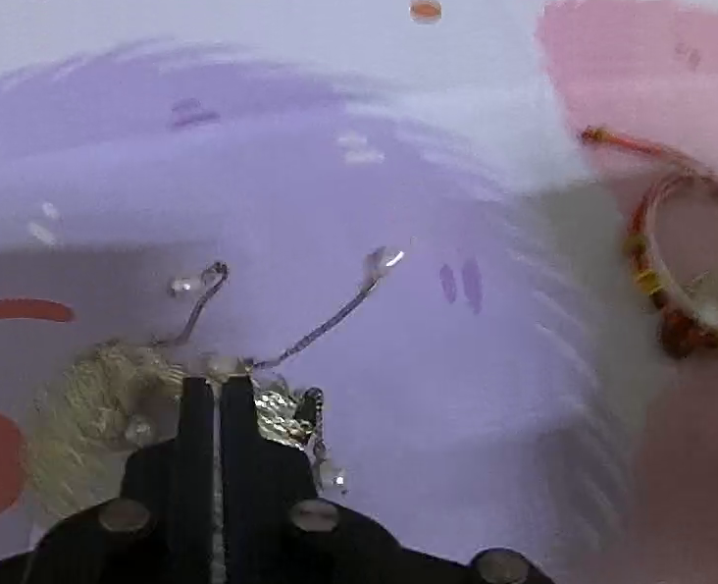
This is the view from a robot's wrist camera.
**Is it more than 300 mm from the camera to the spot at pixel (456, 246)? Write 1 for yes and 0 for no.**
0

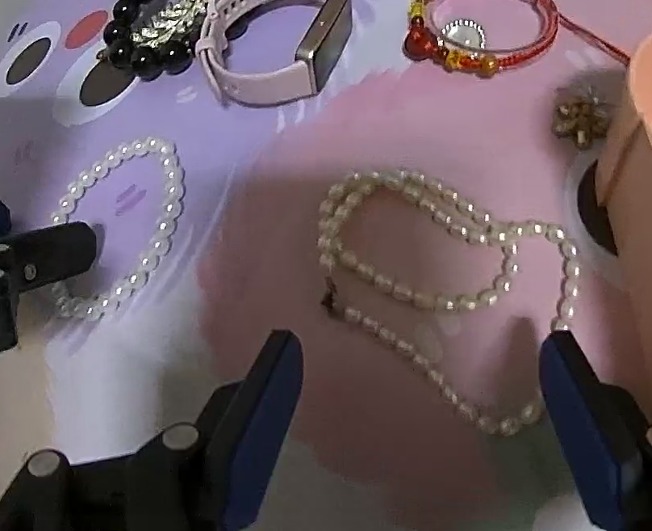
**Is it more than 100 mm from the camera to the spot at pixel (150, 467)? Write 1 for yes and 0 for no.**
0

